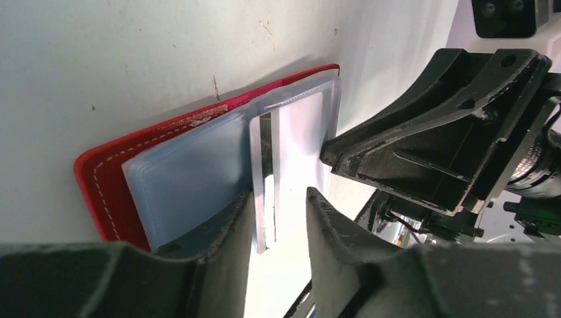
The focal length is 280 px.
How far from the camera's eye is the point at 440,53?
0.654 feet

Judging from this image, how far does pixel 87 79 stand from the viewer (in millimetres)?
76

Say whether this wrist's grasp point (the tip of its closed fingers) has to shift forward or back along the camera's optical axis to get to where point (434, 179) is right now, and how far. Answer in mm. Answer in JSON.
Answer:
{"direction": "forward", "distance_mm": 26}

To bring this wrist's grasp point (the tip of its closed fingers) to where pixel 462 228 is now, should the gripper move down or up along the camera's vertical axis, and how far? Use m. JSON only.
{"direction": "down", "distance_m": 0.086}

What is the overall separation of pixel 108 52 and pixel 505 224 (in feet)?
1.670

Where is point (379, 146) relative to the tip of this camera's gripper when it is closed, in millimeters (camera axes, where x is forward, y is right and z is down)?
(9, 56, -25)

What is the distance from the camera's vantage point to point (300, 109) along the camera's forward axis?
0.148 metres

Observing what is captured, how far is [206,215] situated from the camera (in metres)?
0.121

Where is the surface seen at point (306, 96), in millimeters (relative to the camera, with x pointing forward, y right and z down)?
(148, 13, -33)

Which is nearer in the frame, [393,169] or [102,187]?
[102,187]

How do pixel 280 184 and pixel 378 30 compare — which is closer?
pixel 280 184

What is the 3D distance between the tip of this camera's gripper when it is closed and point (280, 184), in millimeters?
8

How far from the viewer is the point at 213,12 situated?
102mm

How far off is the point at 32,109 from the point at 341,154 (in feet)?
0.443

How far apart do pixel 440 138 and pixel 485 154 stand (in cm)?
2.5

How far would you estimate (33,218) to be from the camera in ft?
0.248

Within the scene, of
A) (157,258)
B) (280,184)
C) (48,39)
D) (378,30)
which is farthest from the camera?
(378,30)

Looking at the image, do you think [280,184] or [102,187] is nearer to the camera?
[102,187]

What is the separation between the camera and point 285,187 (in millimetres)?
162

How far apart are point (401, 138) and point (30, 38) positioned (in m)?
0.157

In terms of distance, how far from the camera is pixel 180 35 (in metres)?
0.095

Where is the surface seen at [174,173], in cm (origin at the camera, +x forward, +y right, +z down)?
(10.1, -3.8, 0.5)

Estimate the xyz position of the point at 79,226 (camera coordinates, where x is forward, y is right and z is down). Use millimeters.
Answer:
(86, -62, 20)

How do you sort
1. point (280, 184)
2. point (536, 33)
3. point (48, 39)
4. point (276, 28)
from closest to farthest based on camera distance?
1. point (48, 39)
2. point (276, 28)
3. point (280, 184)
4. point (536, 33)

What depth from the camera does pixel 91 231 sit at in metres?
0.090

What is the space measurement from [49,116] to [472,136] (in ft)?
0.652

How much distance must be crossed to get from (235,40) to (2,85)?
0.075 metres
